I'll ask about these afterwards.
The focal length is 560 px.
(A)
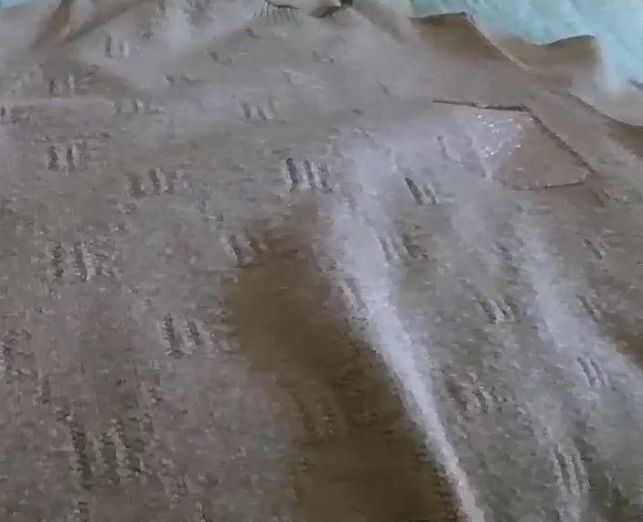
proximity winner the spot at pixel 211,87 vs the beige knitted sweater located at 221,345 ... The beige knitted sweater located at 221,345.
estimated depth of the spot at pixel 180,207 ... 219 millimetres.
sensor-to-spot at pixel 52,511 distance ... 126 millimetres.
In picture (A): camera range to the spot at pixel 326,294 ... 198 millimetres.
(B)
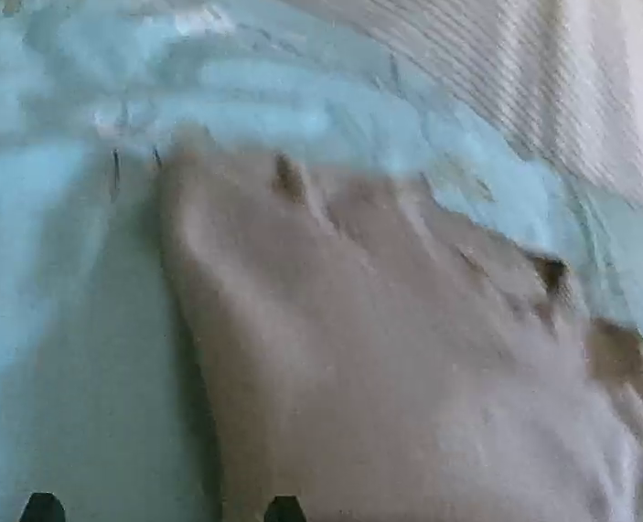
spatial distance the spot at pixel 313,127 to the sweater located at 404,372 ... 190 millimetres.
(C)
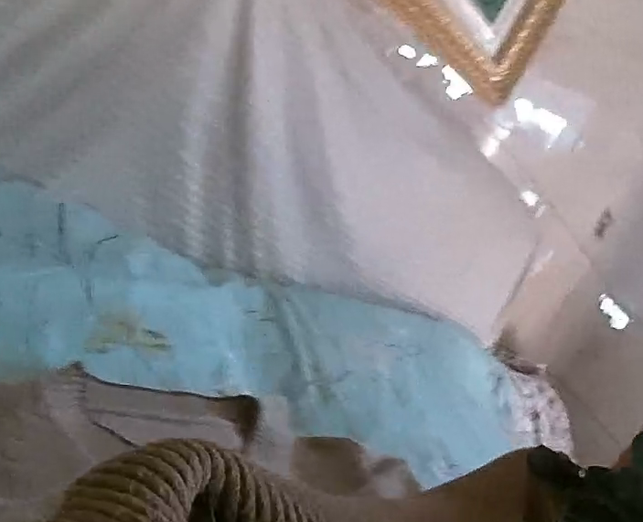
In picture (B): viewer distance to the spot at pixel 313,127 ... 357 millimetres.
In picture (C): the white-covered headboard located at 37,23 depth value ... 377 millimetres.
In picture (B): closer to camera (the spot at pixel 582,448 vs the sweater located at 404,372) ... The sweater located at 404,372.
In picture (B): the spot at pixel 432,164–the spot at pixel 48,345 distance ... 320 millimetres.
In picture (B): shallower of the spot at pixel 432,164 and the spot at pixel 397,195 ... The spot at pixel 397,195.
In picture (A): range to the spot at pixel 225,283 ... 194 millimetres.
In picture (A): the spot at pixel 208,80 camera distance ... 304 millimetres.
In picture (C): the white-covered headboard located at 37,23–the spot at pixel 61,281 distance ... 209 millimetres.
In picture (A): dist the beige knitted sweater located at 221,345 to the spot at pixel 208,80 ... 184 millimetres.
